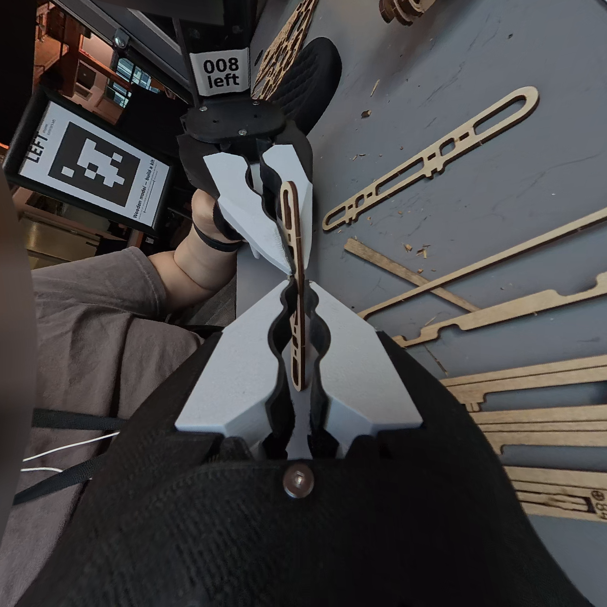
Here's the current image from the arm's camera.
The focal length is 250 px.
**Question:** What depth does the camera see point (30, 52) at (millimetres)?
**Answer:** Roughly 3492 millimetres.

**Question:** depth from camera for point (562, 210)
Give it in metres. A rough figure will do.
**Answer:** Point (562, 210) sits about 0.10 metres away.

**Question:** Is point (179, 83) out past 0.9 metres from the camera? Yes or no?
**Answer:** no

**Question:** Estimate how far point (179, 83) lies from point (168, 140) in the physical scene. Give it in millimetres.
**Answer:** approx 486 millimetres

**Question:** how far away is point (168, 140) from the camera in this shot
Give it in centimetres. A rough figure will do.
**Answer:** Looks like 103 centimetres.

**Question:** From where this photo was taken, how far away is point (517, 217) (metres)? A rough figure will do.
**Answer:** Maybe 0.11 metres.

